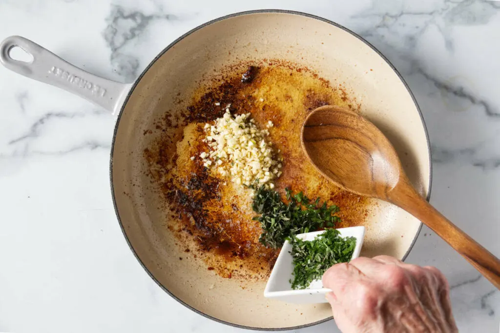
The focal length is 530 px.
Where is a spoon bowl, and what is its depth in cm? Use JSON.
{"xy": [355, 145], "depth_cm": 46.0}
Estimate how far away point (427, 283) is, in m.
0.389
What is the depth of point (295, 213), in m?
0.464
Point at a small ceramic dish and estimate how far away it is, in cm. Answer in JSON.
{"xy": [287, 270], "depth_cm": 44.5}
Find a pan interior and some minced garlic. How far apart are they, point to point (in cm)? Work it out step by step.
Pan interior: pixel (189, 85), depth ≈ 48.2 cm
Minced garlic: pixel (240, 150), depth ≈ 46.0 cm
Offset across the image ≈ 7.7 cm
Depth offset = 48.2 − 46.0 = 2.2 cm
Straight-line distance = √(offset across the image² + depth offset²) = √(7.7² + 2.2²) = 8.0 cm
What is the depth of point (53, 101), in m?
0.494
